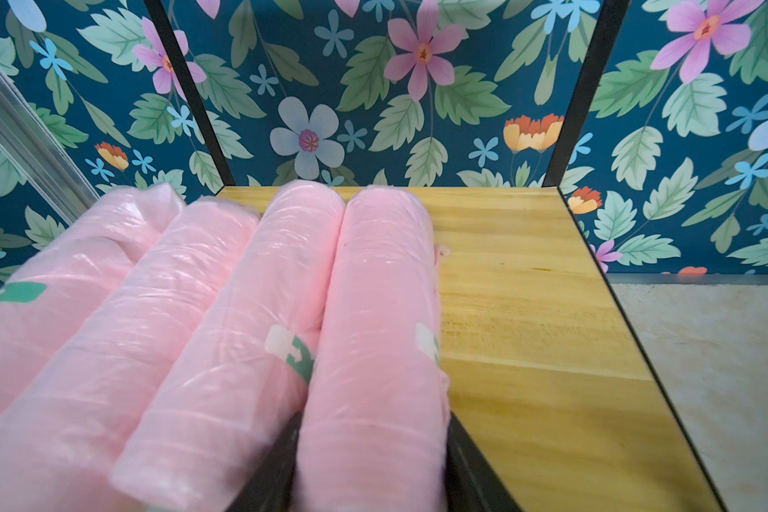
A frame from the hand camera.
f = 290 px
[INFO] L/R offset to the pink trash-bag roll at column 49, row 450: left 3 in
